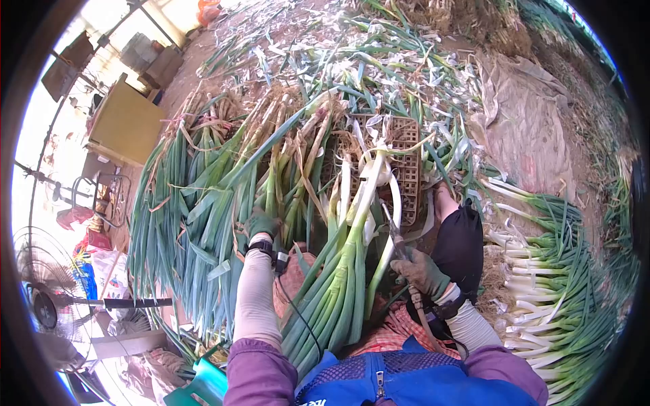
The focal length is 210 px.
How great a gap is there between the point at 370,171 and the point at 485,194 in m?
0.61

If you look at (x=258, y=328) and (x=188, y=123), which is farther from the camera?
(x=188, y=123)

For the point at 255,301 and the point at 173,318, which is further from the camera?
the point at 173,318

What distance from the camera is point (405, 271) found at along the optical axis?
372 mm

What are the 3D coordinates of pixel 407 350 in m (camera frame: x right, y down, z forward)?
(0.136, 0.247, 0.282)

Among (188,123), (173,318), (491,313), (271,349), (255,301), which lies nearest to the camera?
(271,349)

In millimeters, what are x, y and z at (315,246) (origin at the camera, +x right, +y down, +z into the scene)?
(-44, 124, 673)

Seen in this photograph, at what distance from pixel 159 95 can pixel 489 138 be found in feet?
9.31

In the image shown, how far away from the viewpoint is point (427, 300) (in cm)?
36.8

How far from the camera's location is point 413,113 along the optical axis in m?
0.88

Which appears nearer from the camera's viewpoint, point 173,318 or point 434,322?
point 434,322

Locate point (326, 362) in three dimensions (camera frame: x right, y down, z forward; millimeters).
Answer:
(-6, 292, 317)

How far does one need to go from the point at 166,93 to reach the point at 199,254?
2.05 meters

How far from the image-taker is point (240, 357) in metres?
0.22

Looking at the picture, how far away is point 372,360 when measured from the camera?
0.814 ft

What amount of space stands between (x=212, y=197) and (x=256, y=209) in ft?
0.53

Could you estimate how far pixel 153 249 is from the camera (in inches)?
22.41

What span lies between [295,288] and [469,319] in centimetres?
38.9

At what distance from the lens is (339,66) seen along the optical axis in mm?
988

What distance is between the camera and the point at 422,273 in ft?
1.17

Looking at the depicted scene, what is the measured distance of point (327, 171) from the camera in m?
0.69

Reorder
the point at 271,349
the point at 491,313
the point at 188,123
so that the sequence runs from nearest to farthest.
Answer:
the point at 271,349, the point at 491,313, the point at 188,123

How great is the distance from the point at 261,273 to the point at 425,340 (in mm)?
400
